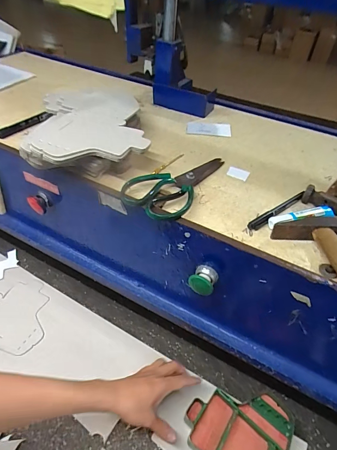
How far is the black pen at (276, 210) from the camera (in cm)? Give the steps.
Edge pixels: (248, 229), (303, 193)
Actual size parallel to the image plane ≈ 10.0 cm
Size in pixels = sqrt((303 - 248)^2 + (229 - 193)^2) = 66 px
Focal length ≈ 310 px
Distance from the camera = focal length * actual size / size in pixels = 310 * 10.0 / 66 = 47.0 cm
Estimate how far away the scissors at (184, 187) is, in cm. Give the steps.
Edge pixels: (121, 189), (222, 165)
Actual size parallel to the image plane ≈ 17.1 cm
Size in pixels = sqrt((222 - 121)^2 + (189 - 165)^2) = 104 px
Distance from the camera = focal length * actual size / size in pixels = 310 * 17.1 / 104 = 51.0 cm
